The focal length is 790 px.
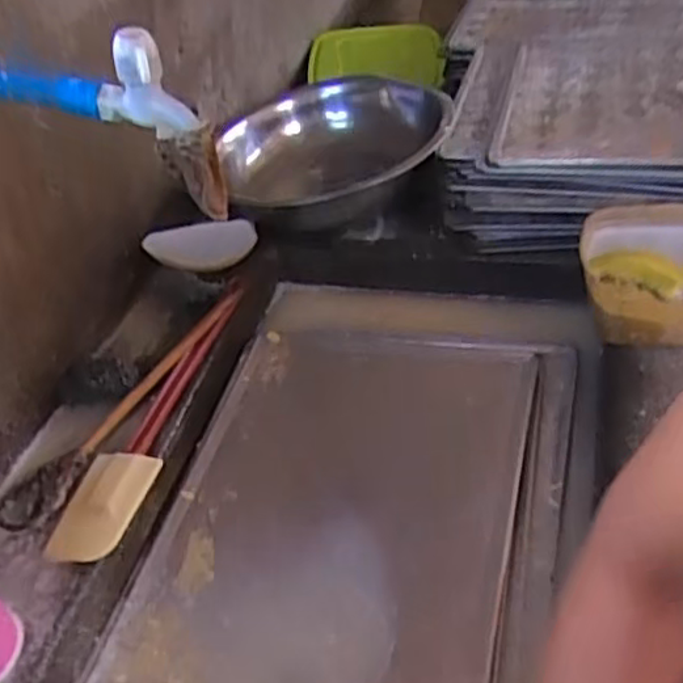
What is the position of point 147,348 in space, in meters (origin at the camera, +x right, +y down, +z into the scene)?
(-0.213, 0.008, 0.882)

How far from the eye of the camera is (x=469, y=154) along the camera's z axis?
3.018ft

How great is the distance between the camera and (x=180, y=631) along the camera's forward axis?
2.203ft

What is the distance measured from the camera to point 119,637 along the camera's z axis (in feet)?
2.21

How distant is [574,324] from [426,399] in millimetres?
201

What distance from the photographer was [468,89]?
3.410ft

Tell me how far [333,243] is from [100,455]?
0.40 m

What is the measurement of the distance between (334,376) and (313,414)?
2.09 inches

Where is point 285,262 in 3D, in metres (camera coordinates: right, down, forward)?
(-0.069, -0.097, 0.998)

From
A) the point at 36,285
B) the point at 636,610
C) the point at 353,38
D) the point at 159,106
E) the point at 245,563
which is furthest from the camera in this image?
the point at 353,38

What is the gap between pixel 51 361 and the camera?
0.81 m

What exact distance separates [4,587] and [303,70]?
1085 mm

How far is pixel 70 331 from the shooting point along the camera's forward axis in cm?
84.4

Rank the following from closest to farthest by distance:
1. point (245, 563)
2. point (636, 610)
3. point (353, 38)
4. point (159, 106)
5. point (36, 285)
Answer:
point (636, 610) < point (159, 106) < point (245, 563) < point (36, 285) < point (353, 38)

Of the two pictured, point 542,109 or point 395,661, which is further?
point 542,109

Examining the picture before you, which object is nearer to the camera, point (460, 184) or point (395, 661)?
point (395, 661)

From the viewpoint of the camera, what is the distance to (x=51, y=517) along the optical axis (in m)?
0.72

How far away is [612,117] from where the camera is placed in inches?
36.51

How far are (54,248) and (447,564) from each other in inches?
19.83

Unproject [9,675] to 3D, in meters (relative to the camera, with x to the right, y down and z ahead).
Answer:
(-0.256, 0.259, 0.609)

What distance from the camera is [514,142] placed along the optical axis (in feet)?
3.05

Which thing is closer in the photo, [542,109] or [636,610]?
[636,610]

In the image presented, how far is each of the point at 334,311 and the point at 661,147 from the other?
41.3cm
